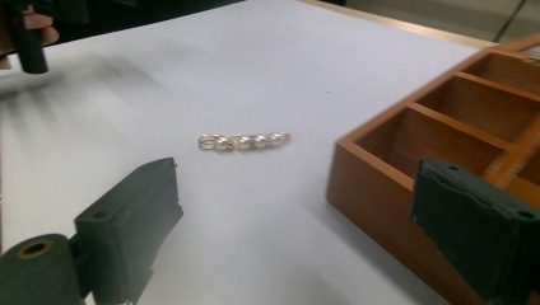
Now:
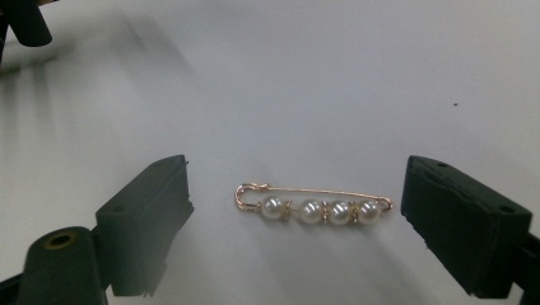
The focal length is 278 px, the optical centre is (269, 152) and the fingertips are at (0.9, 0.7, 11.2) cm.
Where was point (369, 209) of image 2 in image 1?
[277, 136]
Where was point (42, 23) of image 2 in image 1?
[42, 57]
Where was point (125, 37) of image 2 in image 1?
[105, 70]
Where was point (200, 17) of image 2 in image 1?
[163, 55]
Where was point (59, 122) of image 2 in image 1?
[64, 123]
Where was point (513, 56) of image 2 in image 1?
[359, 68]
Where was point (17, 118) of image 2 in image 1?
[25, 125]
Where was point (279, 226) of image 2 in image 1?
[226, 152]
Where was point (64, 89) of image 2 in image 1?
[63, 102]
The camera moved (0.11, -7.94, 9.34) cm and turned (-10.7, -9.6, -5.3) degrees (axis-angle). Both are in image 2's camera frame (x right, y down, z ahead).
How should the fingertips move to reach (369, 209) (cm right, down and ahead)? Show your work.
Match in image 1: (277, 136)
Lens distortion: small
Without the rotation = (277, 136) rotated by (10.7, 9.6, 5.3) degrees = (329, 85)
Shift in y = 85 - 209 = -124 px
Pixels from centre = 85 - 152 = -67 px
Depth = (focal length * move down - pixels from centre * move ahead) / shift = (278 * (-7.94) - (-67) * 9.34) / (-124) = (-2207.32 - (-625.78)) / (-124) = -1581.54 / (-124) = 12.8 cm
Right of the camera = (x - centre x) * depth / focal length = (369 - 269) * 12.8 / 278 = 4.6 cm
Down from the camera = (y - centre y) * depth / focal length = (209 - 152) * 12.8 / 278 = 2.6 cm
From the fingertips = (right, down, depth) - fingertips = (4.6, 2.6, 12.8) - (0.9, 0.7, 11.2) = (3.7, 1.9, 1.6) cm
Is that point where the fingertips would close? no
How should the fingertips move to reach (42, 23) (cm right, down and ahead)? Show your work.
Match in image 1: (42, 57)
Lens distortion: small
Without the rotation = (42, 57) rotated by (10.7, 9.6, 5.3) degrees = (107, -9)
Shift in x = 107 - 42 = 65 px
Pixels from centre = 107 - 269 = -162 px
Depth = (focal length * move right - pixels from centre * move ahead) / shift = (278 * 0.11 - (-162) * 9.34) / 65 = (30.58 - (-1513.08)) / 65 = 1543.66 / 65 = 23.7 cm
Right of the camera: about -19.5 cm
Down from the camera: about -11.1 cm
From the fingertips = (right, down, depth) - fingertips = (-19.5, -11.1, 23.7) - (0.9, 0.7, 11.2) = (-20.4, -11.8, 12.5) cm
Is that point where the fingertips would close? no
